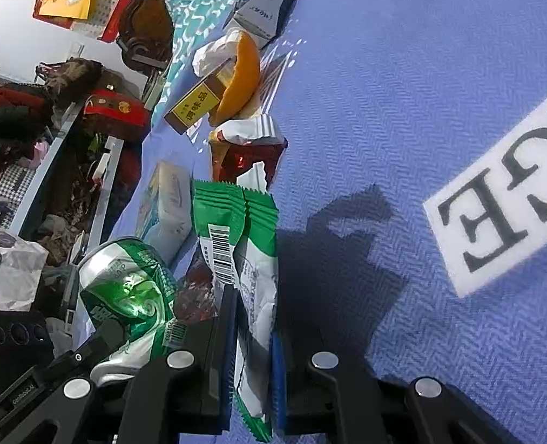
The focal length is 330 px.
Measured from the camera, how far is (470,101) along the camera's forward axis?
9.6cm

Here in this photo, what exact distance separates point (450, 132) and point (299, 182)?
0.083 meters

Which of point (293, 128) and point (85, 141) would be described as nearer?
point (293, 128)

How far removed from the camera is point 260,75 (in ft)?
0.916

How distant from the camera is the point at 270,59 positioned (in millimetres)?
277

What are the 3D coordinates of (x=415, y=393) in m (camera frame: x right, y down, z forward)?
(0.034, 0.040, 0.065)

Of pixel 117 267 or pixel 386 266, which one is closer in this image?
pixel 386 266

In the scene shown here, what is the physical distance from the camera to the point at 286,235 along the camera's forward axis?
0.161m

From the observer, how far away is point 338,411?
0.061 metres

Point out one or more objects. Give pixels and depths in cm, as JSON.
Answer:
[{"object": "green snack wrapper", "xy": [247, 250], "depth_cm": 10.7}, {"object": "red wrapper", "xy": [247, 152], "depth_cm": 12.8}]

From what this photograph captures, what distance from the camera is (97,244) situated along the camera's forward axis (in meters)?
1.314

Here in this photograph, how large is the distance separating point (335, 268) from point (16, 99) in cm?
209.6

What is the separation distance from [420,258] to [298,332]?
4.4 cm

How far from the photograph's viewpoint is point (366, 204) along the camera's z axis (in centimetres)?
12.5

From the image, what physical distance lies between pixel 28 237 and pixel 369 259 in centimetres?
160.1

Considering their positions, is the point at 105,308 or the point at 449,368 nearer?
the point at 449,368

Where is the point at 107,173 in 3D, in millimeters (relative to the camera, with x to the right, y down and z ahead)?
(-910, -265, 1665)

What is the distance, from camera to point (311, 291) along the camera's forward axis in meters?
0.133
